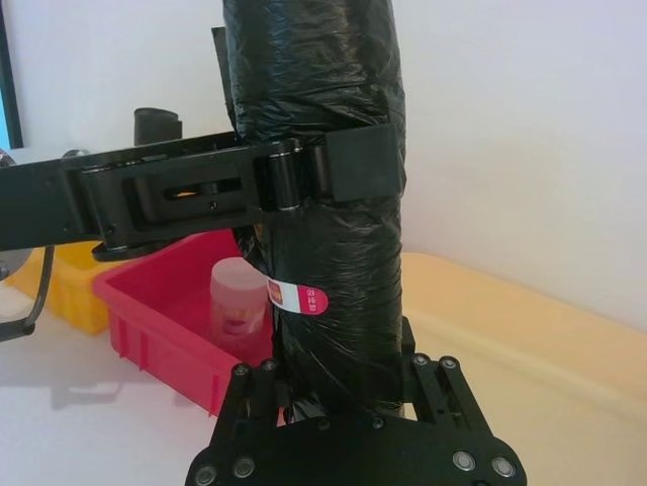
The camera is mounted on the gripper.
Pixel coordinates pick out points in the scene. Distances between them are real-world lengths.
Measure the spot at pixel <601, 467> to the spot at pixel <146, 48>, straight line. -> roughly 74.1 centimetres
Length of the straight line joining the spot at pixel <612, 362> and the spot at pixel <115, 174>? -> roughly 48.7 centimetres
Can you tell if the spot at pixel <146, 48> is more than 40 centimetres away from the camera? Reply YES or NO. -> YES
Which of these two is further from the camera: the spot at pixel <26, 414>, the spot at pixel <612, 362>? -> the spot at pixel <612, 362>
